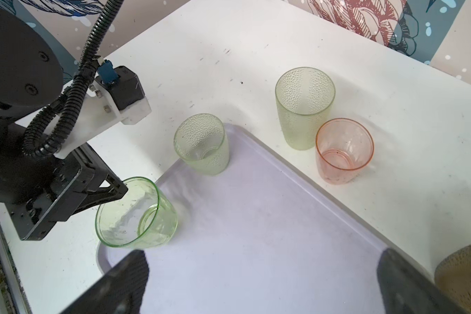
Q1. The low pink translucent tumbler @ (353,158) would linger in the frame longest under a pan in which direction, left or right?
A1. Right

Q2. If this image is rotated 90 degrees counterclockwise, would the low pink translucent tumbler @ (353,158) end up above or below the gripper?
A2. Above

